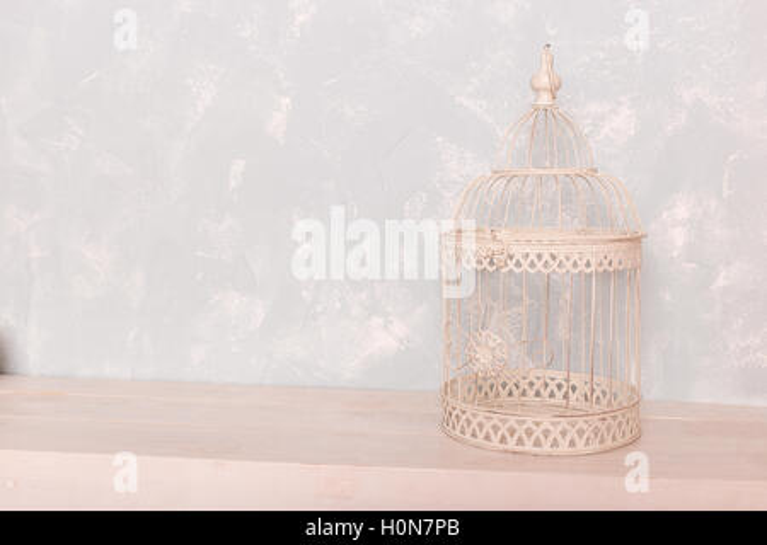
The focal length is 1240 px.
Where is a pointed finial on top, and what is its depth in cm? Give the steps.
Location: (546, 80)
Edges: (544, 104), (547, 45)
Size in the image = √((547 - 544)² + (104 - 45)²) = 59 px
Real size ≈ 5.4 cm
Distance = focal length × real size / size in the image = 1240 × 5.4 / 59 = 113.5 cm
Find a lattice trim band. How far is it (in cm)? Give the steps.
Location: (546, 258)
Edges: (444, 256), (640, 258)
Size in the image = √((640 - 444)² + (258 - 256)²) = 196 px
Real size ≈ 16.8 cm
Distance = focal length × real size / size in the image = 1240 × 16.8 / 196 = 106.3 cm
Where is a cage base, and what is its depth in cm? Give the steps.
Location: (539, 414)
Edges: (444, 409), (638, 421)
Size in the image = √((638 - 444)² + (421 - 409)²) = 194 px
Real size ≈ 16.9 cm
Distance = focal length × real size / size in the image = 1240 × 16.9 / 194 = 108.0 cm
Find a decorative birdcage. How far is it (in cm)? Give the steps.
Location: (544, 295)
Edges: (541, 452), (547, 46)
Size in the image = √((547 - 541)² + (452 - 46)²) = 406 px
Real size ≈ 39.7 cm
Distance = focal length × real size / size in the image = 1240 × 39.7 / 406 = 121.3 cm
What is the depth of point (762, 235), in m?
1.200
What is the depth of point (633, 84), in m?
1.204
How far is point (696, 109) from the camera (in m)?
1.199
